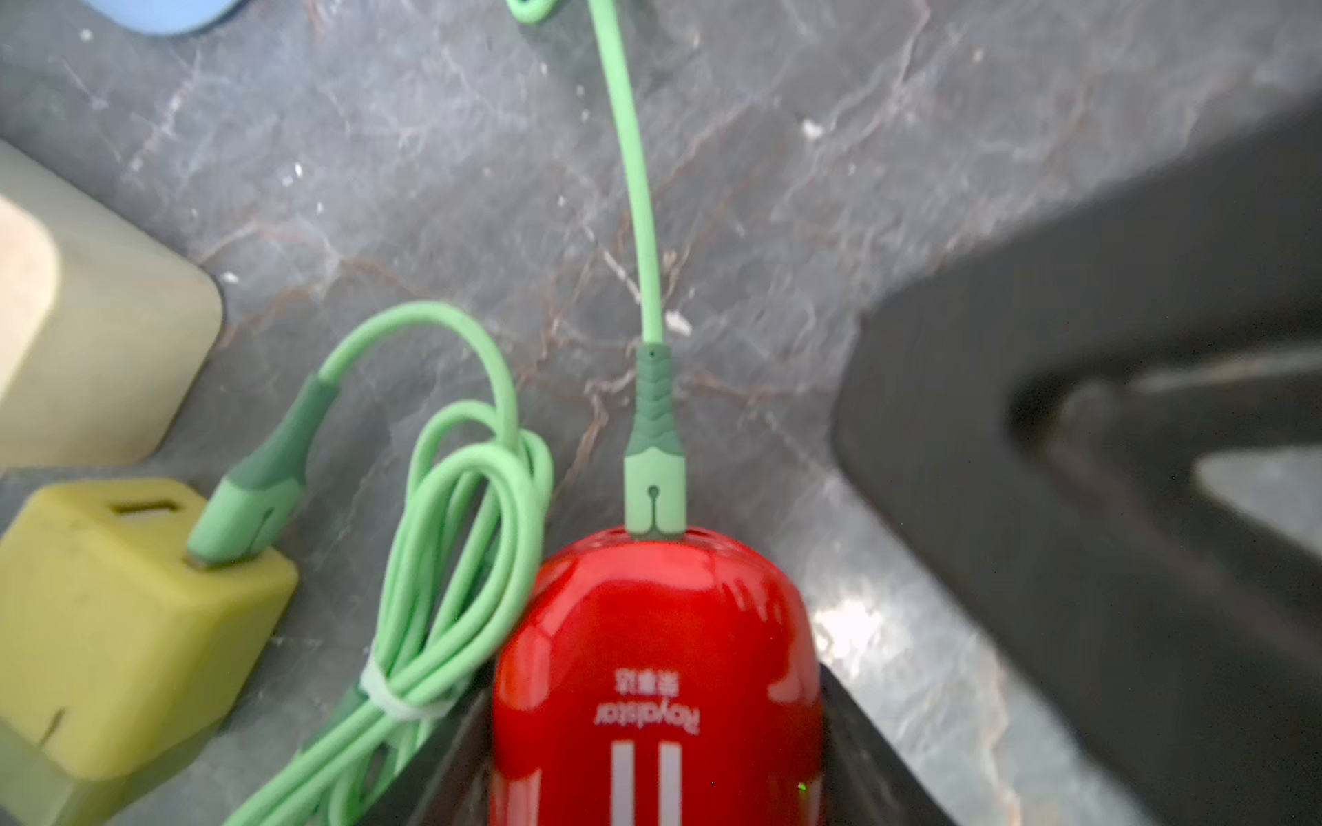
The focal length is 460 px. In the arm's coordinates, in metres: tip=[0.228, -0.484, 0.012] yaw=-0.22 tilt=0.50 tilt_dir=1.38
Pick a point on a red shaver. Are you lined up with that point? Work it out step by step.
Red shaver: pixel (655, 645)
Where the gripper would land: (656, 679)
Error right in the picture ≈ 0.001 m
Error up in the picture ≈ 0.019 m
Picture right, in the arm's axes = (cos(yaw), sin(yaw)) = (cos(-0.22), sin(-0.22)) = (0.976, -0.218)
Picture up, in the arm's axes = (-sin(yaw), cos(yaw)) = (0.218, 0.976)
Move = error right × picture right + error up × picture up = 0.001 × (0.976, -0.218) + 0.019 × (0.218, 0.976) = (0.005, 0.018) m
Target = tip + move = (0.228, -0.484) + (0.005, 0.018) = (0.233, -0.466) m
Length of the move = √(0.005² + 0.018²) = 0.019 m
Lined up (within 0.02 m)? 0.019 < 0.02, so yes
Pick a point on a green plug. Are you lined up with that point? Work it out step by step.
Green plug: pixel (655, 473)
Where the gripper would land: (656, 679)
Error right in the picture ≈ 0.001 m
Error up in the picture ≈ 0.041 m
Picture right, in the arm's axes = (cos(yaw), sin(yaw)) = (cos(-0.22), sin(-0.22)) = (0.976, -0.218)
Picture up, in the arm's axes = (-sin(yaw), cos(yaw)) = (0.218, 0.976)
Move = error right × picture right + error up × picture up = 0.001 × (0.976, -0.218) + 0.041 × (0.218, 0.976) = (0.010, 0.040) m
Target = tip + move = (0.228, -0.484) + (0.010, 0.040) = (0.238, -0.444) m
Length of the move = √(0.010² + 0.040²) = 0.041 m
Lined up (within 0.02 m)? 0.041 ≥ 0.02, so no
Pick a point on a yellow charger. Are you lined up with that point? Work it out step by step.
Yellow charger: pixel (129, 614)
Where the gripper would land: (656, 679)
Error right in the picture ≈ -0.090 m
Error up in the picture ≈ 0.019 m
Picture right, in the arm's axes = (cos(yaw), sin(yaw)) = (cos(-0.22), sin(-0.22)) = (0.976, -0.218)
Picture up, in the arm's axes = (-sin(yaw), cos(yaw)) = (0.218, 0.976)
Move = error right × picture right + error up × picture up = -0.090 × (0.976, -0.218) + 0.019 × (0.218, 0.976) = (-0.084, 0.038) m
Target = tip + move = (0.228, -0.484) + (-0.084, 0.038) = (0.144, -0.446) m
Length of the move = √((-0.084)² + 0.038²) = 0.092 m
Lined up (within 0.02 m)? 0.092 ≥ 0.02, so no
